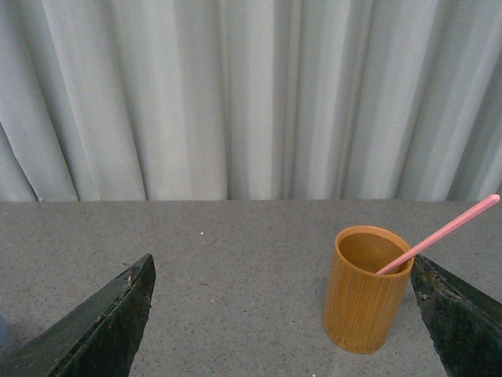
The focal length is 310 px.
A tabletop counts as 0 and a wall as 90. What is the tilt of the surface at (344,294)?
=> 89°
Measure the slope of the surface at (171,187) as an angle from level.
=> 89°
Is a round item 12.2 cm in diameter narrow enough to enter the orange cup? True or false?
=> False
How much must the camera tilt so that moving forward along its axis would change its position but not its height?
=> 30°
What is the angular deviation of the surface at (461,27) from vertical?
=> 2°
